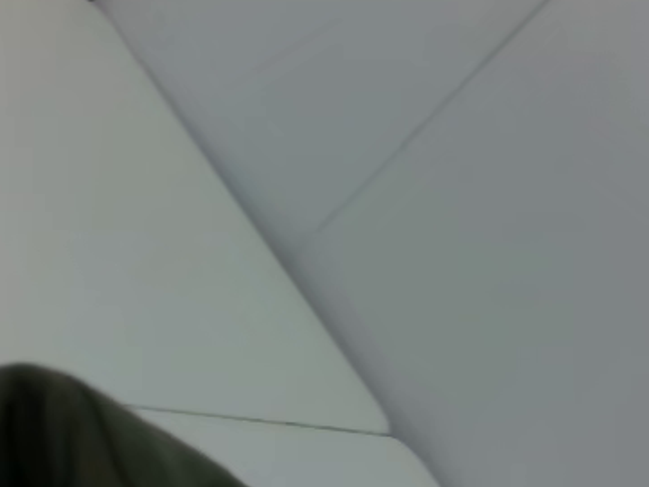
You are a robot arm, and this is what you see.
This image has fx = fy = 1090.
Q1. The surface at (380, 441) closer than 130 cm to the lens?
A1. yes

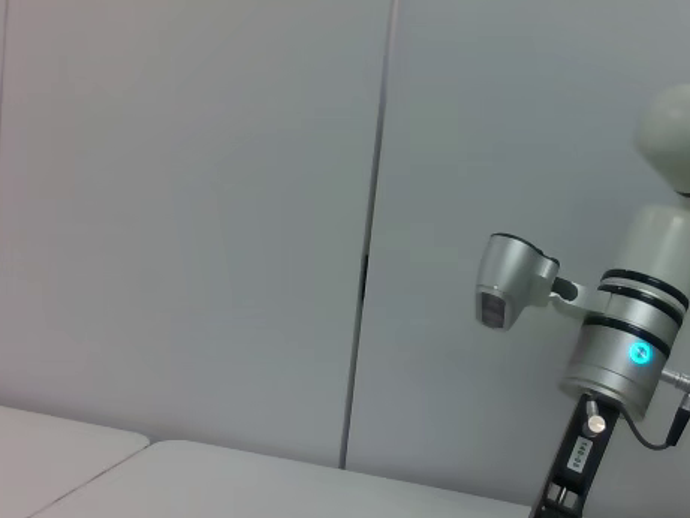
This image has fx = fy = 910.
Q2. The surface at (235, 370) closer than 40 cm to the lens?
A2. no

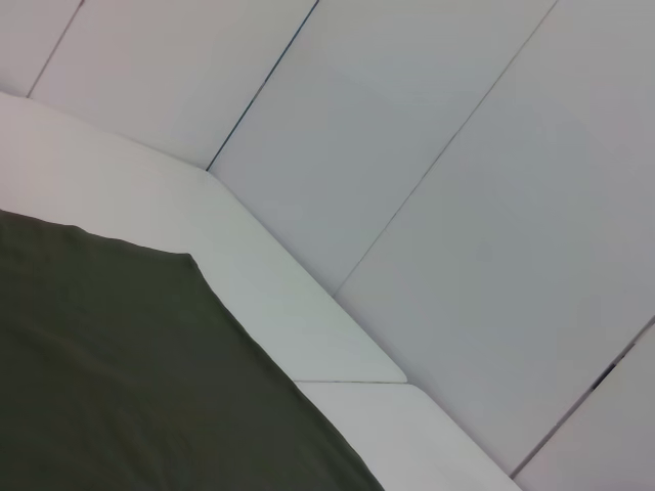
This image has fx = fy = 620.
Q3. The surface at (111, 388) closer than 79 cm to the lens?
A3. yes

